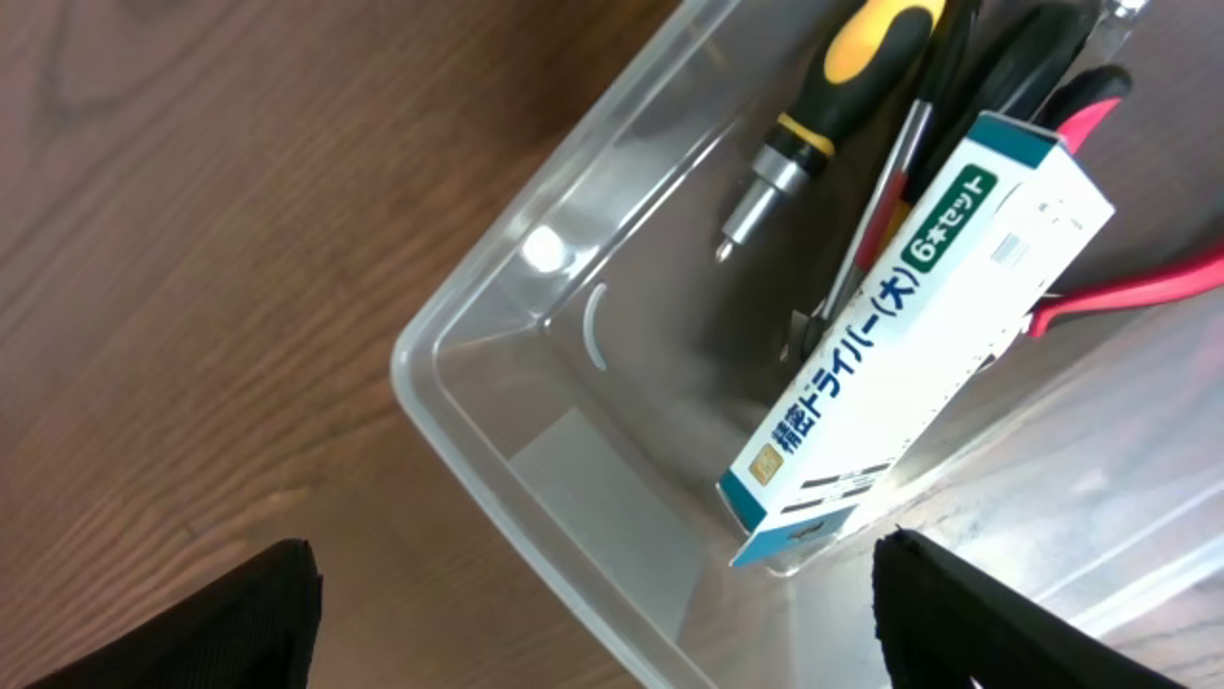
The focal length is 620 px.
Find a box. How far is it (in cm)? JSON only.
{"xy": [1014, 209], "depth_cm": 15.1}
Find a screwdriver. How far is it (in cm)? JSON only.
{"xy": [869, 54], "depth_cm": 20.4}
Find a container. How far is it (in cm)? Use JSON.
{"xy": [588, 372], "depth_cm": 28.3}
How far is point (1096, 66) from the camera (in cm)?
21.4
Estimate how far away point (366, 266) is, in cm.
30.4
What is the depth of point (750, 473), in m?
0.197
